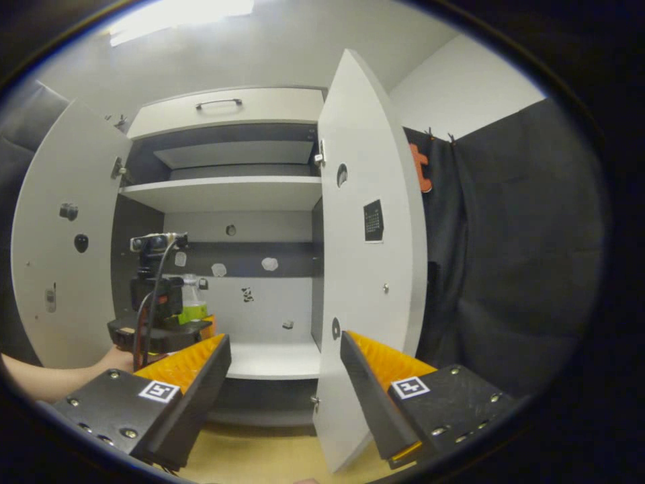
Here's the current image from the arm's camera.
- What's the depth to the drawer? Measure in cm. Number only.
= 38.0
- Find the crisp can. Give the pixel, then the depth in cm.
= No crisp can in view.
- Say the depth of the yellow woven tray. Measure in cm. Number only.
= No yellow woven tray in view.
- From the camera, how far is the spot at 372,275? Measure in cm. Number only.
= 20.4
